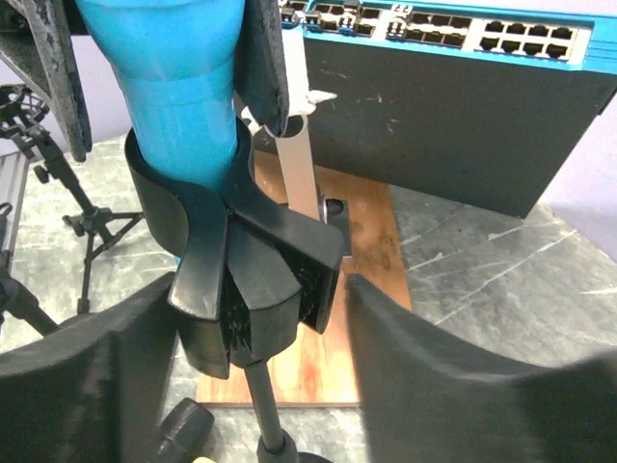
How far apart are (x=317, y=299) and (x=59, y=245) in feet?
1.96

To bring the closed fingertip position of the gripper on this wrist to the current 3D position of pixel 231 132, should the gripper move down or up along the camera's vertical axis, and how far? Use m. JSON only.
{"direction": "up", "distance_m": 0.051}

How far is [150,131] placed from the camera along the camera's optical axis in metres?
0.12

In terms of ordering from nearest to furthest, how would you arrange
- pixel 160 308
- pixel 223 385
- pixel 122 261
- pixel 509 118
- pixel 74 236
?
pixel 160 308 → pixel 509 118 → pixel 223 385 → pixel 122 261 → pixel 74 236

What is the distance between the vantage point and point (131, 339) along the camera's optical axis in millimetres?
96

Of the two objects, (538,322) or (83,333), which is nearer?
(83,333)

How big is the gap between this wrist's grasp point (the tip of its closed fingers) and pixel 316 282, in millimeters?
36

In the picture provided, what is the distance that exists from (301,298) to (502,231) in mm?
479

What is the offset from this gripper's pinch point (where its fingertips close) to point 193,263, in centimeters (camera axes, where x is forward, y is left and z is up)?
(-3.8, 1.4, 0.9)

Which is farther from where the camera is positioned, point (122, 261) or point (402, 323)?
point (122, 261)

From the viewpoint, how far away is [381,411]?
101 mm

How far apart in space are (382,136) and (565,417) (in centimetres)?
44.2

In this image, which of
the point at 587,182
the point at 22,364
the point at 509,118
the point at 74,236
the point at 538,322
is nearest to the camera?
the point at 22,364

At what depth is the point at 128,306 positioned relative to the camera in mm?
105

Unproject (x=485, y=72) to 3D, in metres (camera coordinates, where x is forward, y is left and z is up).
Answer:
(0.310, -0.127, 0.114)

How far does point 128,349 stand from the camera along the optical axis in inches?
3.73

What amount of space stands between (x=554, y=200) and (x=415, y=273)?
0.21 metres

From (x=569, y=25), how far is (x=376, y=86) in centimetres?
14.3

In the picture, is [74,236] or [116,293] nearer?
[116,293]

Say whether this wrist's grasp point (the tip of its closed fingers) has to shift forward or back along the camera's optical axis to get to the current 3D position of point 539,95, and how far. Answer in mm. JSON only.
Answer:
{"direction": "forward", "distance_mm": 165}

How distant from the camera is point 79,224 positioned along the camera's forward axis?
53.1 centimetres

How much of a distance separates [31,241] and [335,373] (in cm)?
49.7

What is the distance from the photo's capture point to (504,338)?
0.44 m

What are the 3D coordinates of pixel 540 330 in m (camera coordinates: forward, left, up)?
(0.441, -0.235, -0.101)

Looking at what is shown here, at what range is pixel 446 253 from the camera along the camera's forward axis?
1.701 ft

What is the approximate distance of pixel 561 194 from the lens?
1.755ft

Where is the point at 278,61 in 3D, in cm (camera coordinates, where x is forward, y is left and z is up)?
(11.6, 0.9, 4.7)
